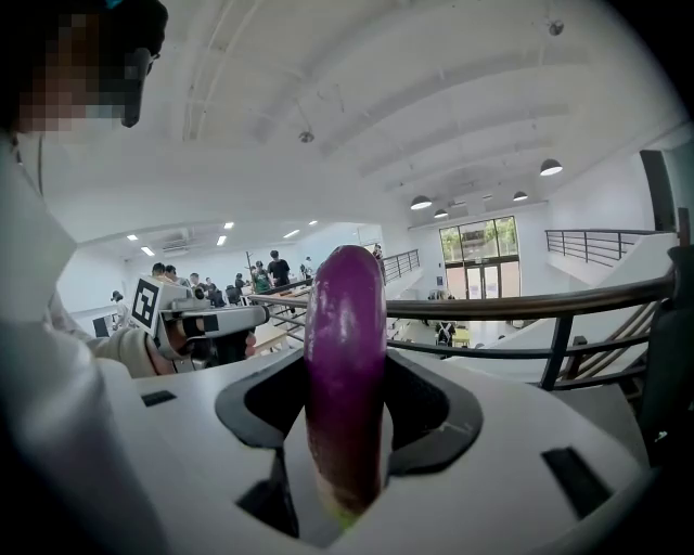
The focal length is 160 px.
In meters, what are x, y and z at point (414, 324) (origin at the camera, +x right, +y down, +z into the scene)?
(2.841, 2.415, 6.483)

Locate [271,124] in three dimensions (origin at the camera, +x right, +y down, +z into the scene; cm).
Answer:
(-130.5, -245.7, 207.8)

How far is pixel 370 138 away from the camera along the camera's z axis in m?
3.136

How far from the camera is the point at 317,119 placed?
2.350 m

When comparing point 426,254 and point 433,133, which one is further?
point 426,254

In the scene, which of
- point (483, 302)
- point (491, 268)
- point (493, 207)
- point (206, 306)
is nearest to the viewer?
point (206, 306)

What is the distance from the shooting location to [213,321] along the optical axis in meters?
0.149

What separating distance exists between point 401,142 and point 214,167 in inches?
159.41

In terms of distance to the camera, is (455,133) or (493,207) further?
(493,207)

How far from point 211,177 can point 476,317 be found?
11.127 ft

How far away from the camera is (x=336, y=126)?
2634 mm

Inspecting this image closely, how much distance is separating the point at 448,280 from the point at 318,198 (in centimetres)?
704.1

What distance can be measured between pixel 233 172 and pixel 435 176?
220.97 inches

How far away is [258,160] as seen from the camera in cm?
245.9

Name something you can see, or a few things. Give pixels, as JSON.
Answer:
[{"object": "eggplant", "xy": [344, 368]}]

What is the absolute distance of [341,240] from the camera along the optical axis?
6.653 m

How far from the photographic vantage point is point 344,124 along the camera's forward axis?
2614 millimetres

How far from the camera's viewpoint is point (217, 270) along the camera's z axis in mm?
5382
